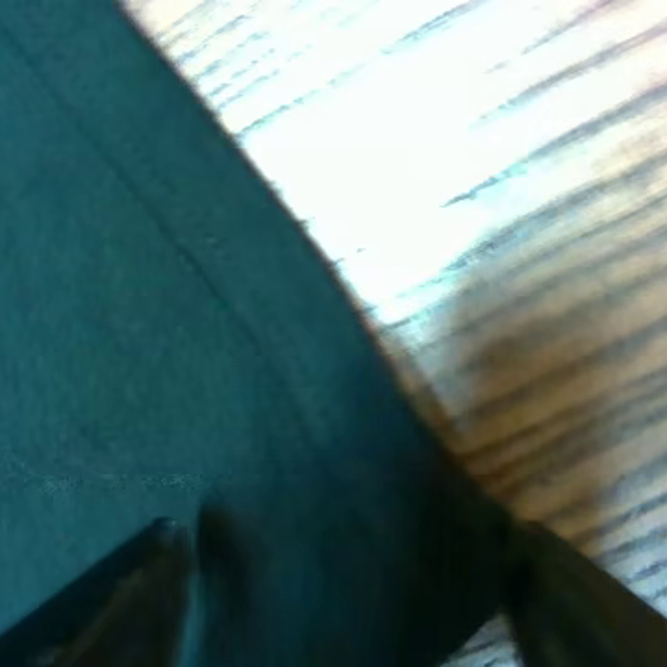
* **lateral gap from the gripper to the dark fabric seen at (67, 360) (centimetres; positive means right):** -5
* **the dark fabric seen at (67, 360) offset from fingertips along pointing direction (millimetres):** 28
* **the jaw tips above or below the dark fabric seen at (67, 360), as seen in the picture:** below
